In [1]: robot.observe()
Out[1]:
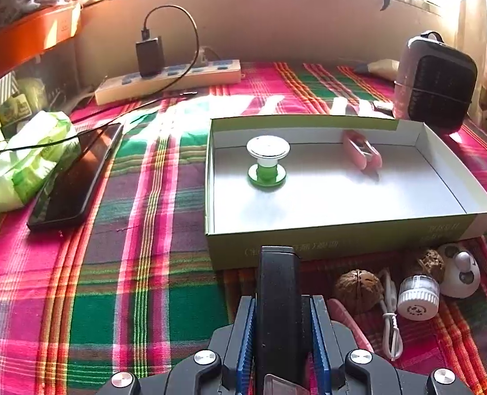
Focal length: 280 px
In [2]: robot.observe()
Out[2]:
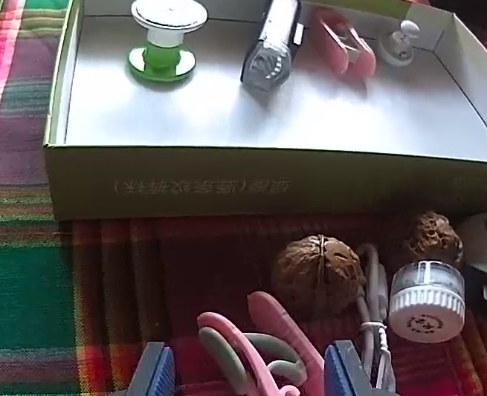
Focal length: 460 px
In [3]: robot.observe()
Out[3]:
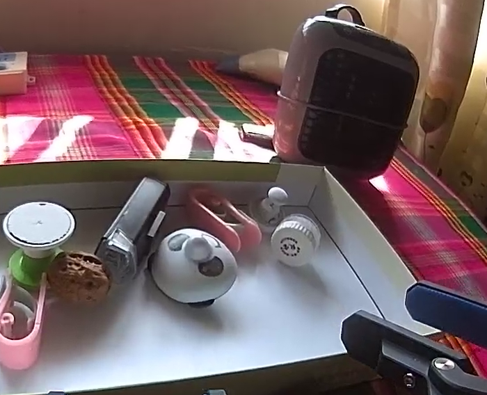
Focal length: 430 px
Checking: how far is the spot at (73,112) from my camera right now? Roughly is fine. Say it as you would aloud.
Thirty-six centimetres
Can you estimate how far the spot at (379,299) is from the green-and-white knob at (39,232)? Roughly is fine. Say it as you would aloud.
Twenty centimetres
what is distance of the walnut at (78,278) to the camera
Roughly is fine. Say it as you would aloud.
Seventeen centimetres
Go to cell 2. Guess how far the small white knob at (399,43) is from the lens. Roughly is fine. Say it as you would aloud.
Twenty-five centimetres
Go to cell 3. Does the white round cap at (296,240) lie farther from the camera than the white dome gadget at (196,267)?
Yep
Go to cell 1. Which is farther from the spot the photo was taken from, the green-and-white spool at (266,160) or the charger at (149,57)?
The charger
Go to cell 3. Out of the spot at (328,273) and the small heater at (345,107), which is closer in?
The spot at (328,273)
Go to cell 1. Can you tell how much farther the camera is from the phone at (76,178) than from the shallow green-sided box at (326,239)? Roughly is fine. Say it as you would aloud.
Nine centimetres
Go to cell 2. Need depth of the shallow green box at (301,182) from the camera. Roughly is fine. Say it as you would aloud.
Sixteen centimetres
